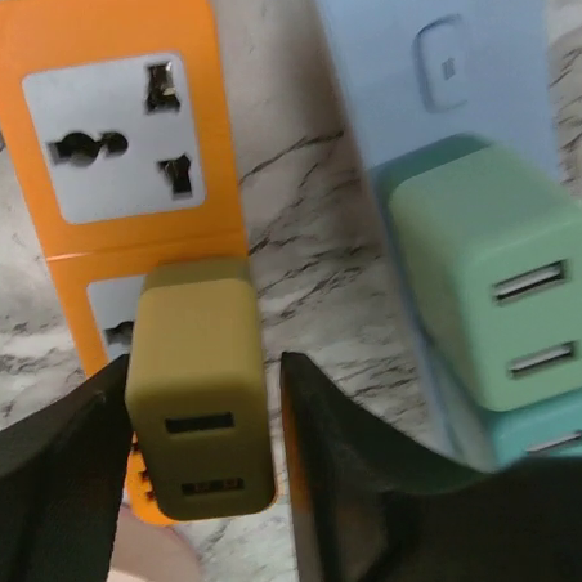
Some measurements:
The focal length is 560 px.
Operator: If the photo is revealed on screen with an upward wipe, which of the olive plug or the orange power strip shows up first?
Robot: the olive plug
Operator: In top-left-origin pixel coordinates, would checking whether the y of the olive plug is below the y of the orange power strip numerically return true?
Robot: no
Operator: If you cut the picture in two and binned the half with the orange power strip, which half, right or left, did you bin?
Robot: left
